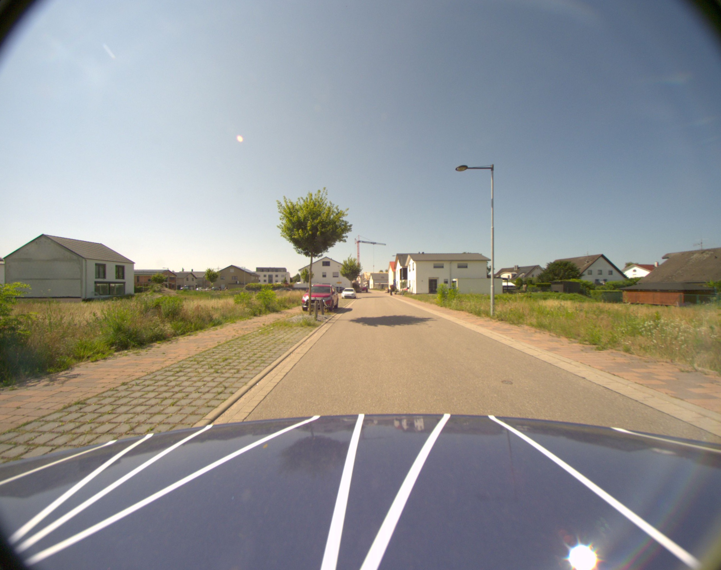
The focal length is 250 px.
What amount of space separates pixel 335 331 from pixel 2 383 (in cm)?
704

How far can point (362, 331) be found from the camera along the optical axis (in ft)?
30.3

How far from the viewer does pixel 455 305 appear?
14.7 m

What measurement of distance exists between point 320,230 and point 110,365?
23.9 feet

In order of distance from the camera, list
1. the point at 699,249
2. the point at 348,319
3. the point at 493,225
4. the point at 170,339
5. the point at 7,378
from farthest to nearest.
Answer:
1. the point at 699,249
2. the point at 348,319
3. the point at 493,225
4. the point at 170,339
5. the point at 7,378

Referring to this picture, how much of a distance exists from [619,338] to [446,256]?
130 ft

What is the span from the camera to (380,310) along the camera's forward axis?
17.5 meters

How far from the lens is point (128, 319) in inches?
242

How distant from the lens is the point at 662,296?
96.9ft

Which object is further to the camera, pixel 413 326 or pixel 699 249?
pixel 699 249

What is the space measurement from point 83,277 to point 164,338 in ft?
157

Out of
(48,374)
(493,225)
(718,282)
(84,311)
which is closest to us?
(48,374)

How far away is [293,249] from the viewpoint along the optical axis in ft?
37.3

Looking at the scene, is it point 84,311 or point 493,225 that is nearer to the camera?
point 493,225

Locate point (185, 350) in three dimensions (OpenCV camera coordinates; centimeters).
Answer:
(-442, 157, 636)

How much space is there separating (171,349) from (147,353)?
0.47 meters

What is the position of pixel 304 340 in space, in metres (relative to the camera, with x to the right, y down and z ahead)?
(-1.75, 1.60, 7.75)

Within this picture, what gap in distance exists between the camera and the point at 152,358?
18.7 ft

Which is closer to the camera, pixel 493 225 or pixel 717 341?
pixel 717 341

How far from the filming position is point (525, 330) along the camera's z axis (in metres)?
8.33

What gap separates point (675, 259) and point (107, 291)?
105382 millimetres

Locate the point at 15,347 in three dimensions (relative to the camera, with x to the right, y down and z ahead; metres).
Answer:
(-5.78, 0.99, 4.23)

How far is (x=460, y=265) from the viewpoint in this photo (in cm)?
4242
